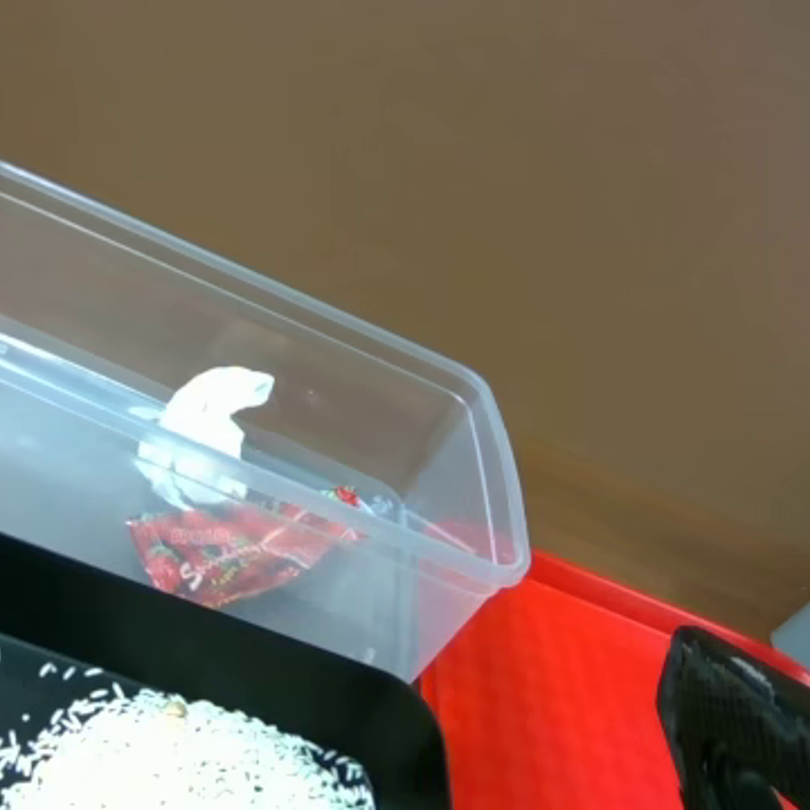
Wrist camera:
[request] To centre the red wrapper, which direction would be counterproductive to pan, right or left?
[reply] right
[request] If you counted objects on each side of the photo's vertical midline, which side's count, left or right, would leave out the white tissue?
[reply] right
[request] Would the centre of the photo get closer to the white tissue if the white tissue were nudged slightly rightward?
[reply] yes
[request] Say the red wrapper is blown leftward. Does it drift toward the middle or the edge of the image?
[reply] the edge
